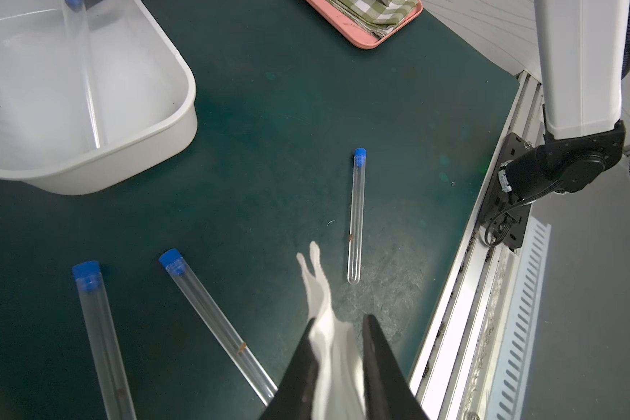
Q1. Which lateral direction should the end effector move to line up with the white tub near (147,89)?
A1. Left.

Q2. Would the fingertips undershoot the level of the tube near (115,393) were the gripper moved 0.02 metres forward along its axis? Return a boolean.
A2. True

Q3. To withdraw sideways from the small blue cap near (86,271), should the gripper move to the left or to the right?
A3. Right.

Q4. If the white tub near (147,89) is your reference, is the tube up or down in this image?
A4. Down.

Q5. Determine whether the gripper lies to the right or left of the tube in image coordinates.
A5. Right.

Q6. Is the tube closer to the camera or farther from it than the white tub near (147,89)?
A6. Closer.

